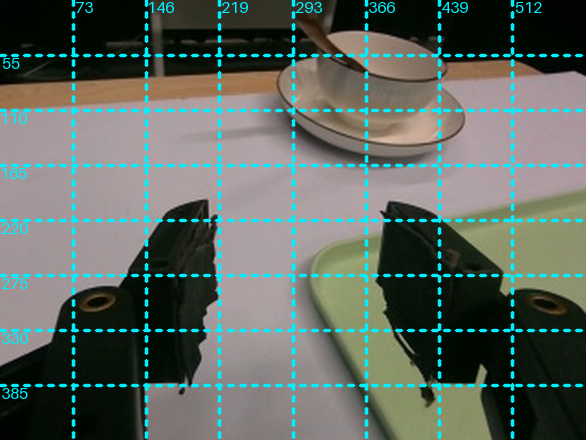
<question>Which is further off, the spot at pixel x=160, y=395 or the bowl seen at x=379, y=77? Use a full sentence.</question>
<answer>Between the bowl seen at x=379, y=77 and the spot at pixel x=160, y=395, the one that lies farther from the camera is the bowl seen at x=379, y=77.</answer>
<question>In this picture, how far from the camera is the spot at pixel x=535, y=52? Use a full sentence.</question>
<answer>The spot at pixel x=535, y=52 is at a depth of 1322 mm.</answer>
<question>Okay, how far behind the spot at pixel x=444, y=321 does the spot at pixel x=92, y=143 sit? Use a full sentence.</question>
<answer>The difference in camera distance, the spot at pixel x=92, y=143 minus the spot at pixel x=444, y=321, is 241 mm.</answer>
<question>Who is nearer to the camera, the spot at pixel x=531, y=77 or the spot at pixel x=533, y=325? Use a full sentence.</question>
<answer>Of the spot at pixel x=531, y=77 and the spot at pixel x=533, y=325, nearest the camera position is the spot at pixel x=533, y=325.</answer>
